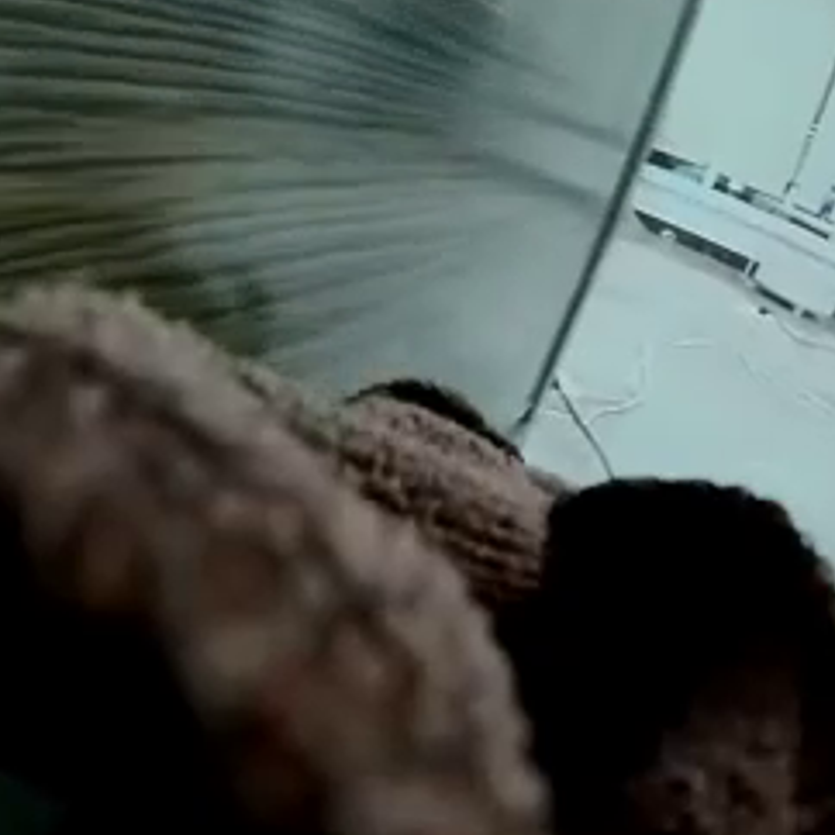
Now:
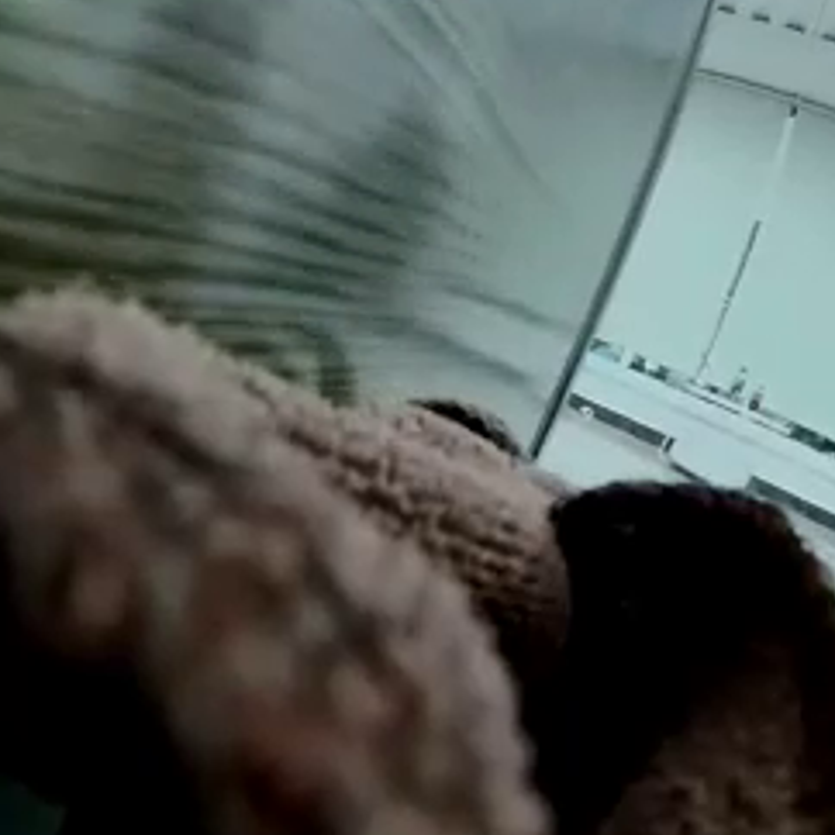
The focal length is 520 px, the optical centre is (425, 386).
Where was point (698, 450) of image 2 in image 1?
[785, 274]
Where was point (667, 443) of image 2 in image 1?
[752, 267]
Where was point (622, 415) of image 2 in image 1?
[705, 239]
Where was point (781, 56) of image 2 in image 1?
out of view
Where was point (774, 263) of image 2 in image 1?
out of view
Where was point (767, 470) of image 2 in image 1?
out of view
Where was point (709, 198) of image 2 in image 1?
[793, 4]
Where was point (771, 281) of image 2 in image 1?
out of view
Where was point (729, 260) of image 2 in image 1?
[818, 72]
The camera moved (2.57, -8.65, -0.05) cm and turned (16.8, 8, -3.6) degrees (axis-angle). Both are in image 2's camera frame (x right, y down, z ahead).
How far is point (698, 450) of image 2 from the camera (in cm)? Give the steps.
Match in image 1: (785, 274)
Lens distortion: too large to triangulate
Depth: about 307.4 cm
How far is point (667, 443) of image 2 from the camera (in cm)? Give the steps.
Match in image 1: (752, 267)
Lens distortion: too large to triangulate
Depth: about 316.3 cm
